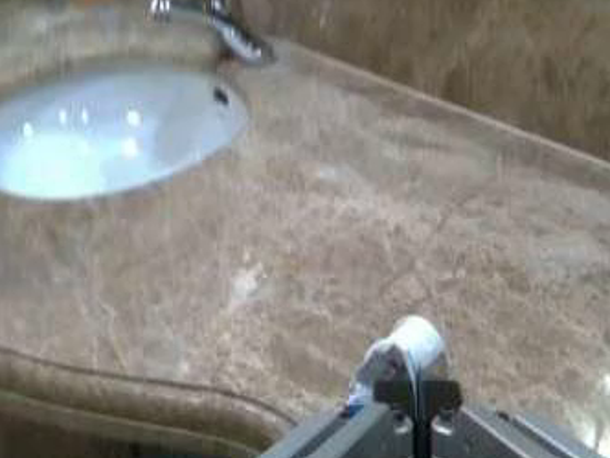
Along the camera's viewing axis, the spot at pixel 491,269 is 45.7 cm out.
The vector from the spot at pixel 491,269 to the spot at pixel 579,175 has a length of 15.8 cm.
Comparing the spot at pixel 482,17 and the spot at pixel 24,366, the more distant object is the spot at pixel 482,17.
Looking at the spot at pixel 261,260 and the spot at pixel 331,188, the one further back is the spot at pixel 331,188.
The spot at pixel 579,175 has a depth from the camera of 54.4 cm.
